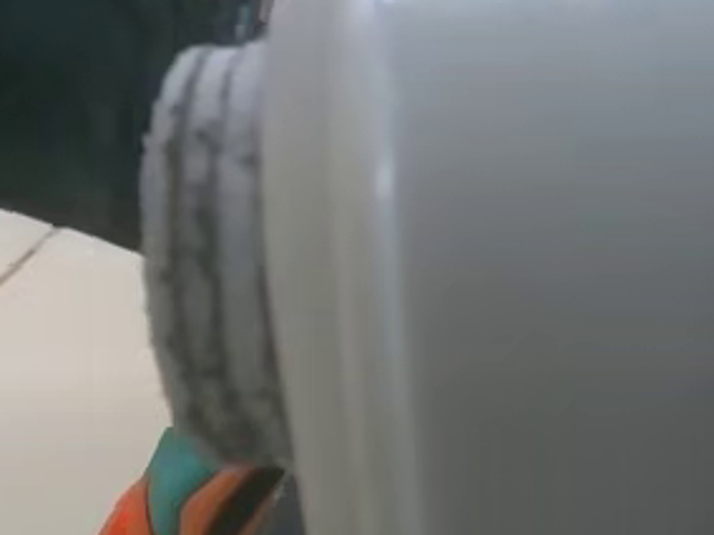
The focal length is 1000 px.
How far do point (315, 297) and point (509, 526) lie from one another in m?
0.018

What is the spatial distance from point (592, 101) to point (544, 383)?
16 millimetres

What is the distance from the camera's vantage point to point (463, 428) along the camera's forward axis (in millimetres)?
57

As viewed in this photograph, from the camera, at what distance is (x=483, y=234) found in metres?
0.056

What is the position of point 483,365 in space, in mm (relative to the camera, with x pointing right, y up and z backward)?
(7, -6, -57)

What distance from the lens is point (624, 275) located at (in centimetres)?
5.6

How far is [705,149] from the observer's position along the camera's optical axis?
2.20 inches

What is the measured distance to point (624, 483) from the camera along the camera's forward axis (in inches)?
2.28

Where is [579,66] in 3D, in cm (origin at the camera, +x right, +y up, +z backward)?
(1.3, 1.1, -5.7)

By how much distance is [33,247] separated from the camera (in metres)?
0.599

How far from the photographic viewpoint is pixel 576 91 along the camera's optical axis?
0.056 m

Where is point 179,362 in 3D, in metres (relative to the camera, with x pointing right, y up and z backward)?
(-0.012, -0.006, -0.066)

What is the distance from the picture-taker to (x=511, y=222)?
56 mm

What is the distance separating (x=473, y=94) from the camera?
0.057 m
